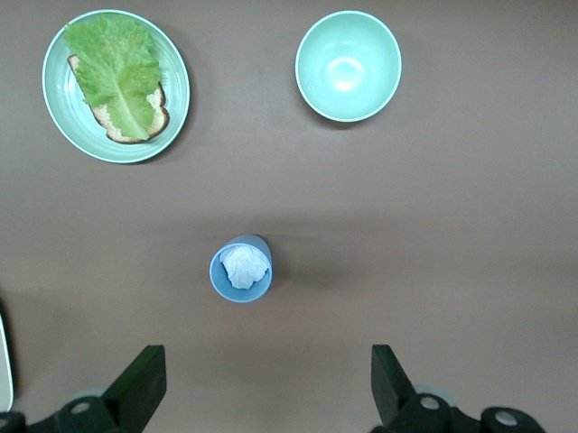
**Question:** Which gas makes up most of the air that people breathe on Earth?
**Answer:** Nitrogen

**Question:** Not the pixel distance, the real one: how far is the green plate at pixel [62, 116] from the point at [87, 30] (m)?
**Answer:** 0.121 m

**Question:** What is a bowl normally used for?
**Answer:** A bowl is normally used for holding food such as soup, cereal or salad.

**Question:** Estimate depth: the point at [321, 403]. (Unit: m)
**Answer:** 0.595 m

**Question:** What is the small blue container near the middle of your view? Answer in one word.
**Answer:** Cup

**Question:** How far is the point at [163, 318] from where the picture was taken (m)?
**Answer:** 0.564 m

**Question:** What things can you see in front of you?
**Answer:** I can see a plate with bread and lettuce on it, an empty bowl, and a blue cup with something white inside.

